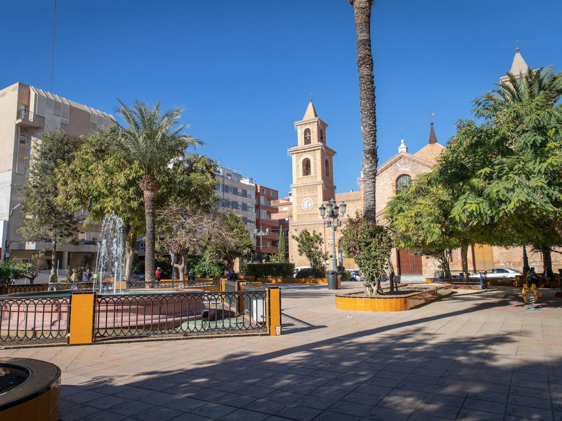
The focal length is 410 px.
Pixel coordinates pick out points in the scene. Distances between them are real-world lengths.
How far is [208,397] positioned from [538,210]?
949cm

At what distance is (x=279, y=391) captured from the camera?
202 inches

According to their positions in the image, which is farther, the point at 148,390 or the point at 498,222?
the point at 498,222

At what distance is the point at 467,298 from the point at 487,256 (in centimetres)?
2388

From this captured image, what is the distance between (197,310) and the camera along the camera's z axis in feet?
35.7

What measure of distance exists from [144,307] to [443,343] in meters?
6.50

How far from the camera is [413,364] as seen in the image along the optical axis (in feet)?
21.1

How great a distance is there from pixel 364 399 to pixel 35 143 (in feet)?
119

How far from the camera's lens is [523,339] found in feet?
27.0

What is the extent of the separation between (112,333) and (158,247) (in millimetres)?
19179

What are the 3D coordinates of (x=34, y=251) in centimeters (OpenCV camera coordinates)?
(-2288, 385, 3766)

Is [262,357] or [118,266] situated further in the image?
[118,266]

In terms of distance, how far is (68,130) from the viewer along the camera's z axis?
41.1 m

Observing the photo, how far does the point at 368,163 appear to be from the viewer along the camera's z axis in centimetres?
1381

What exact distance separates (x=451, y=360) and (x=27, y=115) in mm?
42492

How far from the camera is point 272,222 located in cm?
7355

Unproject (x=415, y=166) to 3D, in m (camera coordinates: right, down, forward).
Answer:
(14.03, -4.65, 42.79)

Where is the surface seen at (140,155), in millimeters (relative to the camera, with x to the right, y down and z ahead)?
(-6553, -2570, 18986)

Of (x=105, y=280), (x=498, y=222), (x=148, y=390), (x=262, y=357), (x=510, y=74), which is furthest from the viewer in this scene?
(x=105, y=280)

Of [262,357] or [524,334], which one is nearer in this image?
[262,357]

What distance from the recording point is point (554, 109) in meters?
11.5

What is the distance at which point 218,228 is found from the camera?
78.0ft

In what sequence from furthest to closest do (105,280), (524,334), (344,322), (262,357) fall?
(105,280) > (344,322) > (524,334) > (262,357)
